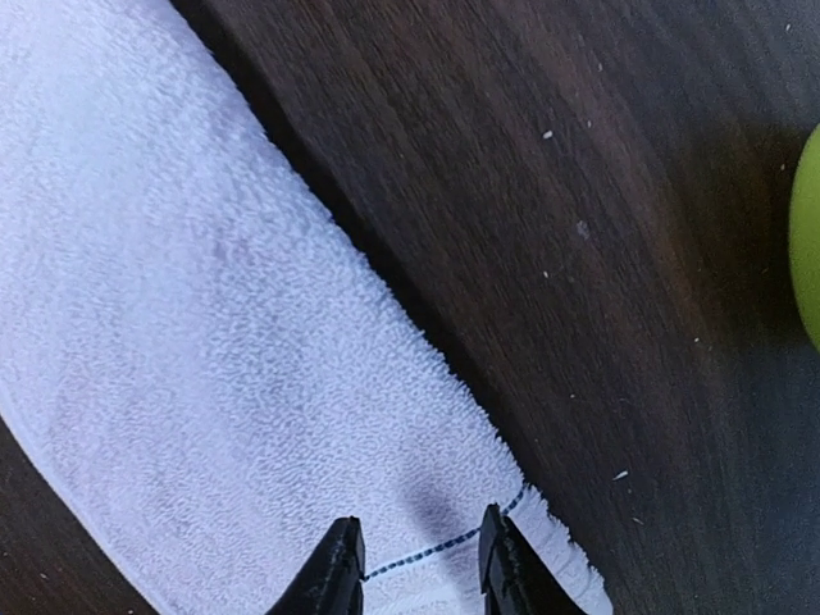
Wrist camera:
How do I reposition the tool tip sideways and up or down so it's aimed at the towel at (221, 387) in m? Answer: Left 0.057 m and up 0.021 m.
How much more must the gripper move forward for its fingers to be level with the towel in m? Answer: 0.031 m.
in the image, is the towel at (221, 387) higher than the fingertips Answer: Yes.
